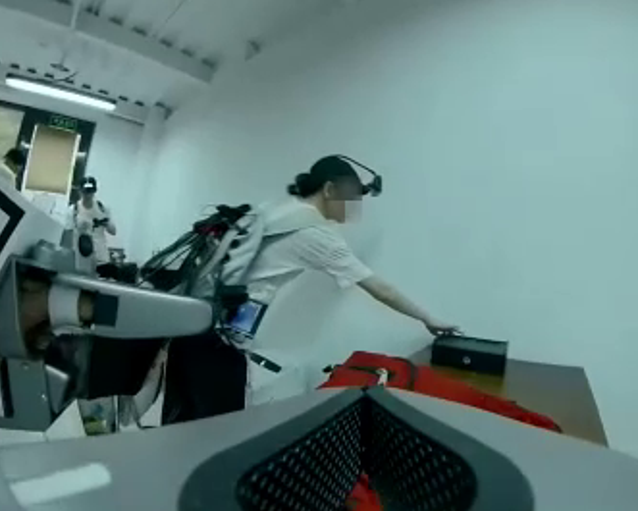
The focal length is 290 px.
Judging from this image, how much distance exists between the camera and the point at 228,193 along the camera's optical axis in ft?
7.197

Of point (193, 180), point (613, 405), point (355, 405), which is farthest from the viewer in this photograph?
point (193, 180)

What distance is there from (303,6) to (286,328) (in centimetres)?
225.6

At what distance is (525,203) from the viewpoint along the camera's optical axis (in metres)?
0.859

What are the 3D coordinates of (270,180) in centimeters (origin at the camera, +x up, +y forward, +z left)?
(47.9, 184.8, 31.4)

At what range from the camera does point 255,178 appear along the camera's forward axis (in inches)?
77.47

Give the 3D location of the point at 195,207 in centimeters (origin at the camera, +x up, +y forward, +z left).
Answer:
(42.6, 256.4, 111.2)

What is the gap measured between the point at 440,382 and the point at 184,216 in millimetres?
2794

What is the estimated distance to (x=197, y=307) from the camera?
18.9 centimetres

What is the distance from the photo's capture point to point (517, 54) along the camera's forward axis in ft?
2.850

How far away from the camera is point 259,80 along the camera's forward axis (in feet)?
6.899

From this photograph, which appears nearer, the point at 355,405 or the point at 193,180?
the point at 355,405

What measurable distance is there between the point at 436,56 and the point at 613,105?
795mm

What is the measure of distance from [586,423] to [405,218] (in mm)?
959

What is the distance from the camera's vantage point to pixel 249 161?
2.045 m

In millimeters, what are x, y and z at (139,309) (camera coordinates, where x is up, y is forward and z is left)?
(-32, 167, 110)

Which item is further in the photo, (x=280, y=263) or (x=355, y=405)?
(x=280, y=263)

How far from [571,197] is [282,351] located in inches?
62.59

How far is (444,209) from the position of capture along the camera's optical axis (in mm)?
1073

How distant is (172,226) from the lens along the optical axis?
9.496ft

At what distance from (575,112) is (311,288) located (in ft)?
4.661

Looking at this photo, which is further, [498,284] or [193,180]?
[193,180]

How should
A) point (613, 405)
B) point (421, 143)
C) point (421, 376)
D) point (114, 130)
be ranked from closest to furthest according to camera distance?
1. point (421, 376)
2. point (613, 405)
3. point (421, 143)
4. point (114, 130)
